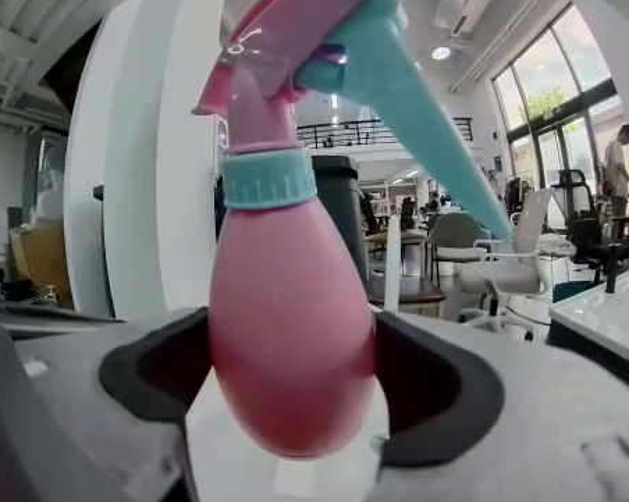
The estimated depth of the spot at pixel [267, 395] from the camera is 2.8 inches.
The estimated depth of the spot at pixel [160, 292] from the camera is 15.6 inches.
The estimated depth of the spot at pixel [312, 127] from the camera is 215.6 inches.
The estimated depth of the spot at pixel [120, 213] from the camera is 14.6 inches.
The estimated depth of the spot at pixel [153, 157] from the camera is 13.5 inches.
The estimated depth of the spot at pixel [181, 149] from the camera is 16.4 inches.
